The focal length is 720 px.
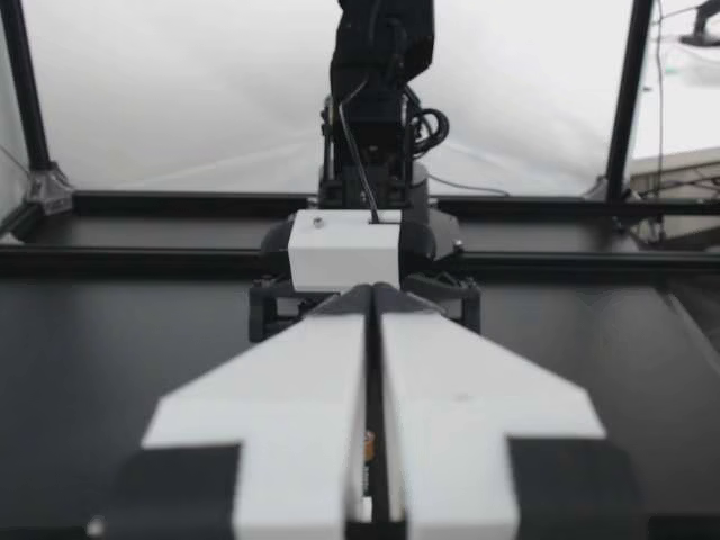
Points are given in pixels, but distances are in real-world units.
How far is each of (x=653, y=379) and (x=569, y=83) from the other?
0.429 m

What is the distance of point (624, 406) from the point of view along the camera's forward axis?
1.844 ft

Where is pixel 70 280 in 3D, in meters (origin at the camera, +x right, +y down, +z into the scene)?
(-0.317, 0.015, 0.728)

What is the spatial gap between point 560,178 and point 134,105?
54.6 cm

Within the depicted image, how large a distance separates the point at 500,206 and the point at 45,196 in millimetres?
546

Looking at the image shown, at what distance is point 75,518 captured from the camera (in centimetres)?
46.5

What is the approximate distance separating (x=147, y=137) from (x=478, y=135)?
16.55 inches

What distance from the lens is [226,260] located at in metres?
0.743

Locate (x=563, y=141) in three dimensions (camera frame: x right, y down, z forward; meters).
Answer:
(0.229, -0.159, 0.912)

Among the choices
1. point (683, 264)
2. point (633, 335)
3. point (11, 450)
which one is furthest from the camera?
point (683, 264)

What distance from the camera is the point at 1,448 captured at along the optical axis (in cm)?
52.0

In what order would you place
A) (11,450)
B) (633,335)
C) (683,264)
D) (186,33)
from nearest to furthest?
1. (11,450)
2. (633,335)
3. (683,264)
4. (186,33)

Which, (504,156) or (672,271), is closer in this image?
(672,271)

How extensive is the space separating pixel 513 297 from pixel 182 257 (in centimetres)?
33.9

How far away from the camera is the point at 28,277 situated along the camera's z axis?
733mm

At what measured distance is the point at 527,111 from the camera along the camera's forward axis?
90.1cm

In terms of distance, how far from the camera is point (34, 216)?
0.838 meters

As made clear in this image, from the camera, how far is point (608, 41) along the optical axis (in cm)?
85.0

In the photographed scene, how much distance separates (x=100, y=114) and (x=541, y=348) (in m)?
0.609

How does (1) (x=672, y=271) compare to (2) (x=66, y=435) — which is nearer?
(2) (x=66, y=435)

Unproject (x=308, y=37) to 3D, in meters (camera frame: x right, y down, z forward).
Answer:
(-0.089, -0.279, 0.874)

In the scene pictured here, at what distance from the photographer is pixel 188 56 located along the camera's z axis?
86.8 cm
